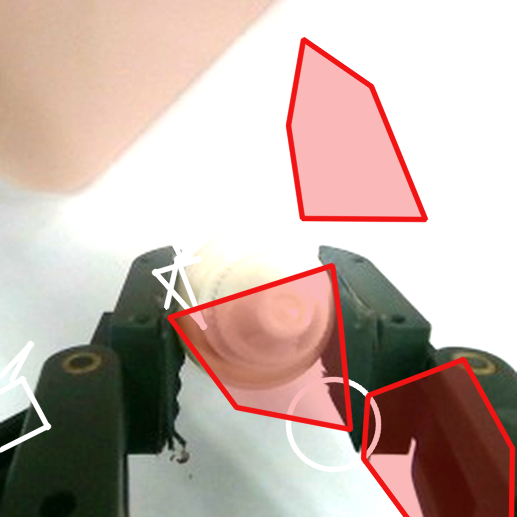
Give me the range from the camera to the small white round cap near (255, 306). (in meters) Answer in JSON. {"estimate_m": 0.081}
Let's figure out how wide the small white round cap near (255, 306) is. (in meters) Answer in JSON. {"estimate_m": 0.028}
